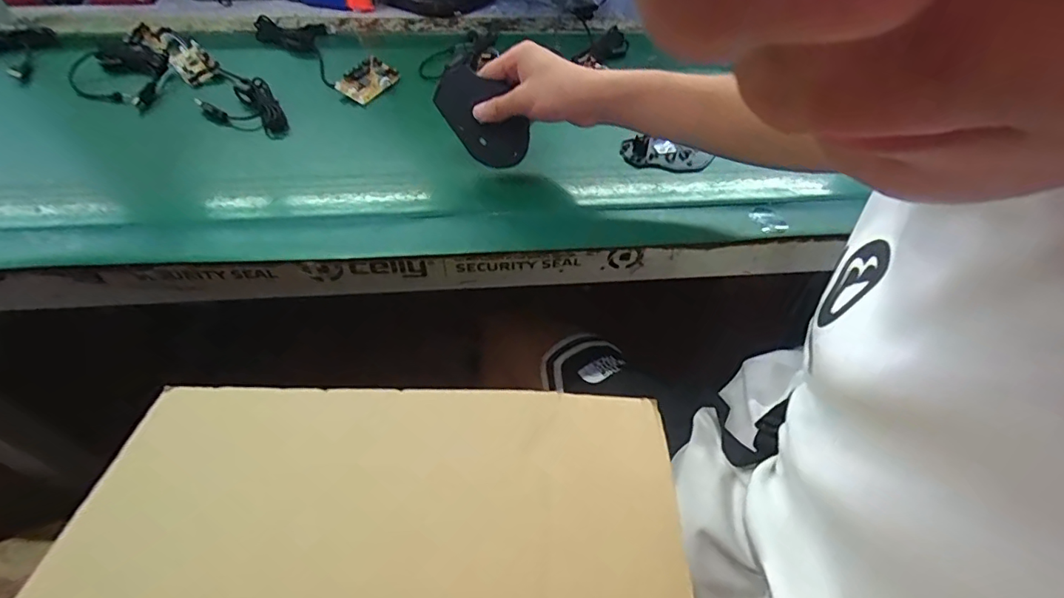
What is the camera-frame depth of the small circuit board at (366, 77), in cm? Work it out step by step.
Edges: (345, 98), (390, 65)
Actual size across the view ≈ 7.0 cm
Size in the image = √((390 − 345)² + (98 − 65)²) = 56 px
Focal length ≈ 520 px
Distance = focal length × actual size / size in the image = 520 × 7.0 / 56 = 65.0 cm
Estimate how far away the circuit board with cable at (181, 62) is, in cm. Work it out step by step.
Edges: (67, 73), (285, 113)
Actual size across the view ≈ 27.2 cm
Size in the image = √((285 − 67)² + (113 − 73)²) = 222 px
Distance = focal length × actual size / size in the image = 520 × 27.2 / 222 = 63.7 cm
